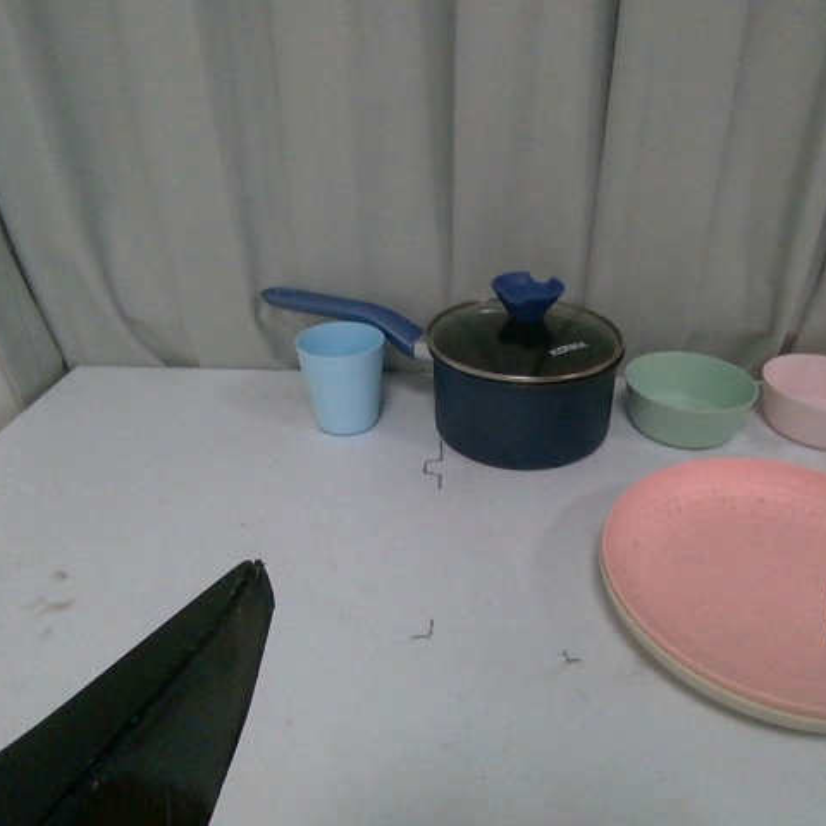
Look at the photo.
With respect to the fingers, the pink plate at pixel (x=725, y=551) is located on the right.
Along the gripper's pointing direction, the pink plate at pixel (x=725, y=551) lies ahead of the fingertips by 29.3 cm.
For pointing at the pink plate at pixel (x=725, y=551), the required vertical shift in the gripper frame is down.
